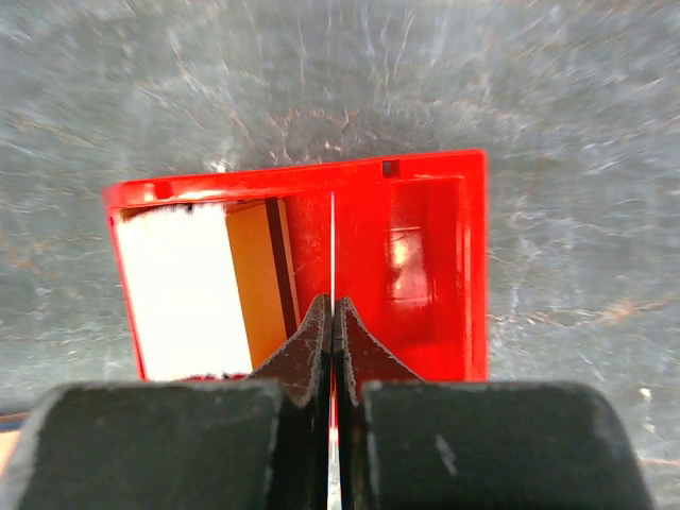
1. Which is closer to where the photo was taken from, pixel (85, 299) or pixel (621, 86)?
pixel (621, 86)
2. What is the depth value of pixel (16, 23), in inches?
9.0 inches
3. Does pixel (220, 28) or pixel (86, 285) sit farther from the camera?
pixel (86, 285)
4. Tell me the distance from the viewpoint to pixel (38, 252). Measure in inches.
10.0 inches
5. From the camera, how far is pixel (657, 19), in inches?
8.3 inches
